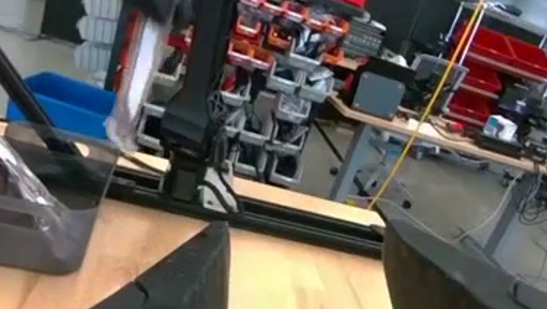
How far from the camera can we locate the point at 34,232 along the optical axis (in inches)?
17.37

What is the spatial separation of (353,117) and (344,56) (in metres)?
0.43

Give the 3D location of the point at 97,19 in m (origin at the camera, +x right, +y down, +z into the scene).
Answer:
(-0.986, -0.751, 2.609)

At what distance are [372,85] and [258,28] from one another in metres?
0.61

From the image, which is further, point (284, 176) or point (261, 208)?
point (284, 176)

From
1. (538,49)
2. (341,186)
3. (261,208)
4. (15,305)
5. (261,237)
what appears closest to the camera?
(15,305)

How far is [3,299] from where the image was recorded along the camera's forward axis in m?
0.42

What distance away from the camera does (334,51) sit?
2341 mm

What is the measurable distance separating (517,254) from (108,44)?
300.2cm

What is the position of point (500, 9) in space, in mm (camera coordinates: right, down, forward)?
(2447, -1561, 5141)

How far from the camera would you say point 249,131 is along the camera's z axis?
2.38 metres

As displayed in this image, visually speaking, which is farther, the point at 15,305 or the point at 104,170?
the point at 104,170

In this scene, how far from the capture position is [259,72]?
2312 millimetres

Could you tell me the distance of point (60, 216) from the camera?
44.1 cm

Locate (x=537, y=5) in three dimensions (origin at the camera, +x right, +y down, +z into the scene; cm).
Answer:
(283.5, -160.5, 513.0)

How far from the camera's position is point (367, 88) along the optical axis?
7.441 feet

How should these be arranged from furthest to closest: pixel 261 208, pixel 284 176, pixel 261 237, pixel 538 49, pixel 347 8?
1. pixel 538 49
2. pixel 284 176
3. pixel 347 8
4. pixel 261 208
5. pixel 261 237

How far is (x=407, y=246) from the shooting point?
92 millimetres

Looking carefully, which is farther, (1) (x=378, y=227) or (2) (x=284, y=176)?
(2) (x=284, y=176)

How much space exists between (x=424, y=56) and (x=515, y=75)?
2417 mm

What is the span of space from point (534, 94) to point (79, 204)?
17.471ft

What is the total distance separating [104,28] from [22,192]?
2.31 metres

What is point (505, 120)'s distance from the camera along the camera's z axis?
8.914ft
